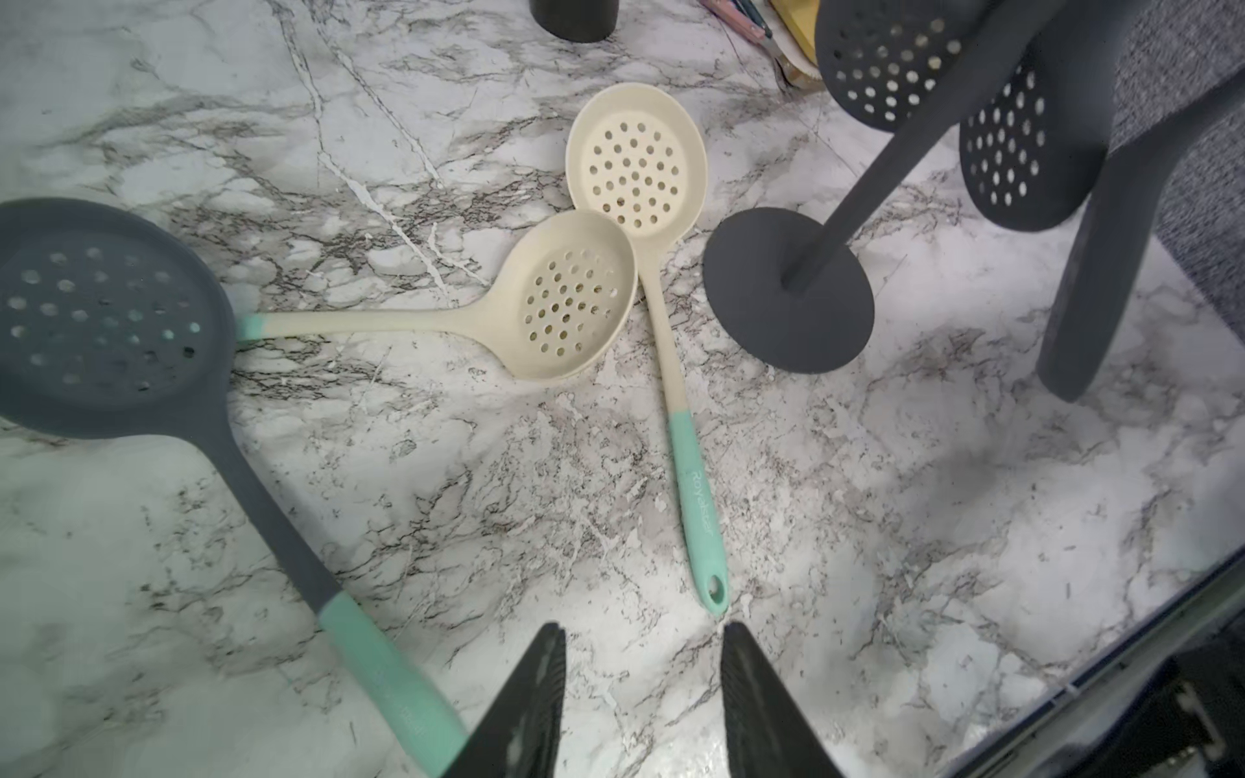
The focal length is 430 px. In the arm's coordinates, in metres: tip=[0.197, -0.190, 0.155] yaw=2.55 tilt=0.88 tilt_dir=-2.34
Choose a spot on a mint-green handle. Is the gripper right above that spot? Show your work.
Mint-green handle: pixel (417, 701)
Spot straight below the gripper: (576, 612)
Error right in the image ≈ -0.069 m
Error up in the image ≈ -0.032 m
Image right, in the arm's axes = (cos(yaw), sin(yaw)) = (cos(2.55), sin(2.55)) = (-0.830, 0.558)
Image up, in the arm's axes = (-sin(yaw), cos(yaw)) = (-0.558, -0.830)
Move = error right × image right + error up × image up = -0.069 × (-0.830, 0.558) + (-0.032) × (-0.558, -0.830) = (0.075, -0.012) m
Target = tip + move = (0.197, -0.190) + (0.075, -0.012) = (0.272, -0.202) m
Length of the move = √(0.075² + (-0.012)²) = 0.076 m
Lined up (within 0.02 m)? 0.076 ≥ 0.02, so no
